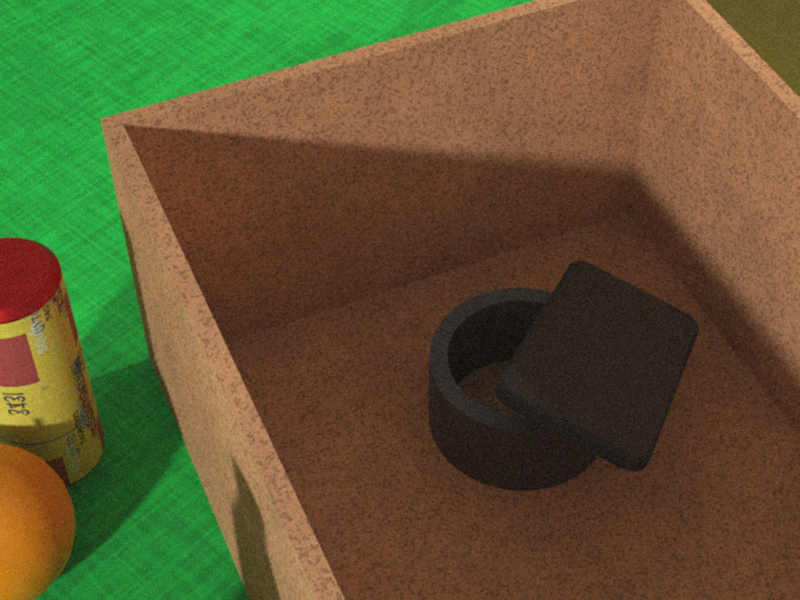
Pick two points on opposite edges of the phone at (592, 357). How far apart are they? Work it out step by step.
True size ≈ 7.4 cm
Opposite edges: (532, 325), (672, 400)
Size in pixels = √((672 - 532)² + (400 - 325)²) = 159 px
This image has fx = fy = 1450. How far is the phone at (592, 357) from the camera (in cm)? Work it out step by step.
Distance from the camera = focal length × true size / size in pixels = 1450 × 7.4 / 159 = 67.5 cm
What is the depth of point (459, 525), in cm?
71.1
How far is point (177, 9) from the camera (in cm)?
100.1
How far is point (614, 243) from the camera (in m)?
0.84
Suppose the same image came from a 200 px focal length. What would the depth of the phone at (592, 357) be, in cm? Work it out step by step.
Distance from the camera = focal length × true size / size in pixels = 200 × 7.4 / 159 = 9.3 cm
